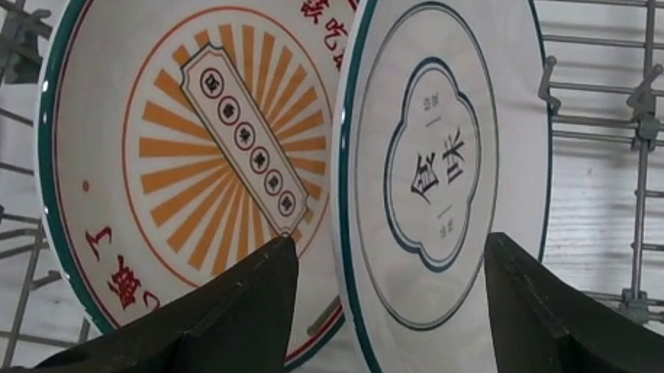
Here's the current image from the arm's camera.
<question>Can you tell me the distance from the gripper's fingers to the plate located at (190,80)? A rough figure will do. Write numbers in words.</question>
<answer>twelve centimetres</answer>
